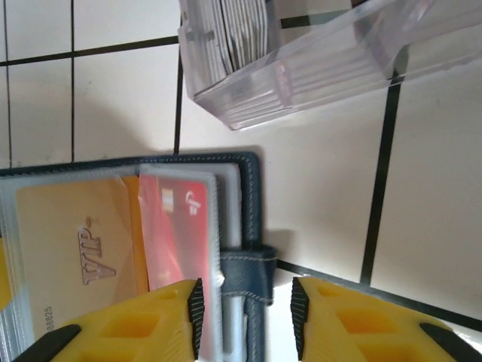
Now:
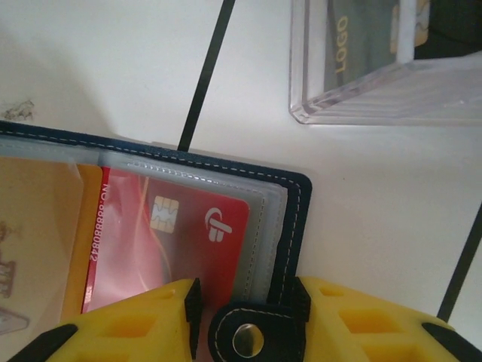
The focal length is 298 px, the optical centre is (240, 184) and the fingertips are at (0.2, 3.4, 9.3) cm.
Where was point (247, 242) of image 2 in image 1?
[210, 212]
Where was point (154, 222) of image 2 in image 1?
[164, 206]
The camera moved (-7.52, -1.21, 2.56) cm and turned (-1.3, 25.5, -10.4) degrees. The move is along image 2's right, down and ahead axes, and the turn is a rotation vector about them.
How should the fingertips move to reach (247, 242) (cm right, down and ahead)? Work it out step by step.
Same point in image 1: (210, 212)
Lens distortion: small
Without the rotation = (210, 212) rotated by (1.3, -25.5, 10.4) degrees = (55, 189)
Shift in x = 55 - 247 = -192 px
Pixels from centre = 55 - 240 = -185 px
Depth = (focal length · move right - pixels from centre · move ahead) / shift = (298 · (-7.52) - (-185) · 2.56) / (-192) = (-2240.96 - (-473.6)) / (-192) = -1767.36 / (-192) = 9.2 cm
Right of the camera = (x - centre x) · depth / focal length = (247 - 240) · 9.2 / 298 = 0.2 cm
Down from the camera = (y - centre y) · depth / focal length = (242 - 184) · 9.2 / 298 = 1.8 cm
From the fingertips = (right, down, depth) - fingertips = (0.2, 1.8, 9.2) - (0.2, 3.4, 9.3) = (0.0, -1.6, -0.1) cm
Would the fingertips close on that exact spot? maybe
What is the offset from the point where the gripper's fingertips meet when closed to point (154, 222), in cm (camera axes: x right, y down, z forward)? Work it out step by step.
Same point in image 1: (164, 206)
Lens distortion: small
Without the rotation = (164, 206) rotated by (1.3, -25.5, 10.4) degrees = (-11, 172)
Shift in x = -11 - 154 = -165 px
Pixels from centre = -11 - 240 = -251 px
Depth = (focal length · move right - pixels from centre · move ahead) / shift = (298 · (-7.52) - (-251) · 2.56) / (-165) = (-2240.96 - (-642.56)) / (-165) = -1598.4 / (-165) = 9.7 cm
Right of the camera = (x - centre x) · depth / focal length = (154 - 240) · 9.7 / 298 = -2.8 cm
Down from the camera = (y - centre y) · depth / focal length = (222 - 184) · 9.7 / 298 = 1.2 cm
From the fingertips = (right, down, depth) - fingertips = (-2.8, 1.2, 9.7) - (0.2, 3.4, 9.3) = (-3.0, -2.2, 0.4) cm
Would the fingertips close on that exact spot? no
